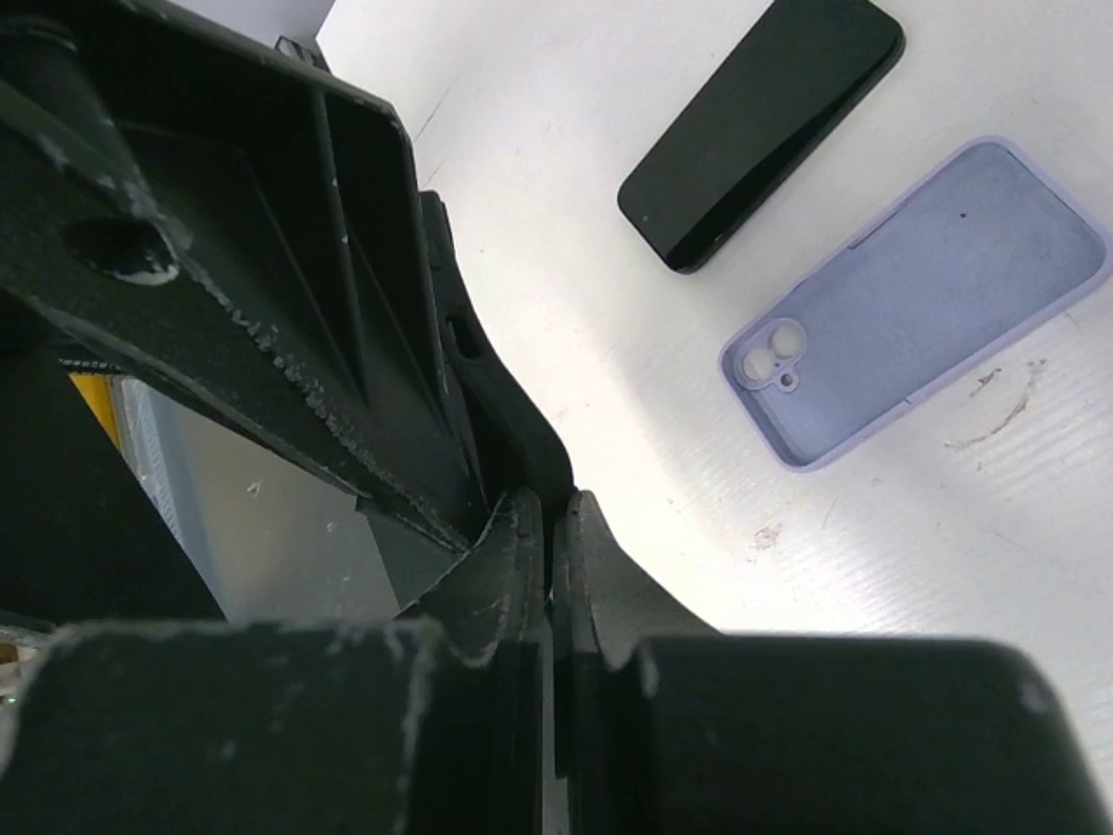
Prompt: To grasp the lavender case, what opening width is needed?
Response: 7.6 cm

Prompt: The black phone or the lavender case, farther from camera?
Response: the black phone

